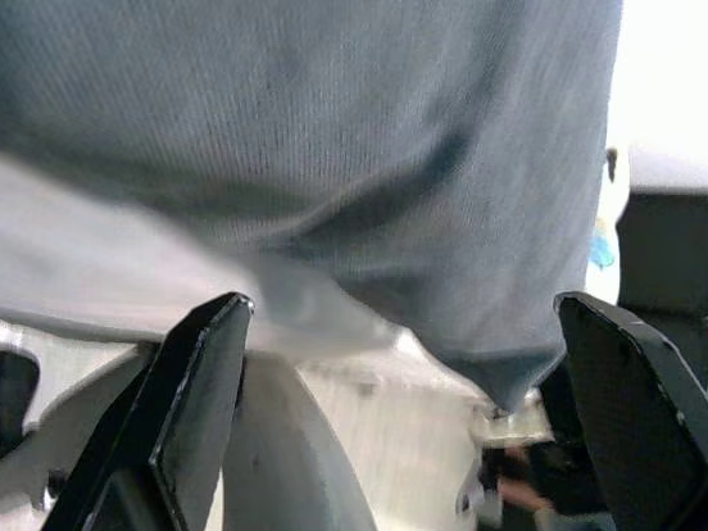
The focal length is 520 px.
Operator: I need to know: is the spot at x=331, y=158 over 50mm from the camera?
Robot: yes
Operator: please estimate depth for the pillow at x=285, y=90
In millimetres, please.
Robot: 86mm
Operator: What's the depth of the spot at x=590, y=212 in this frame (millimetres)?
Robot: 174mm
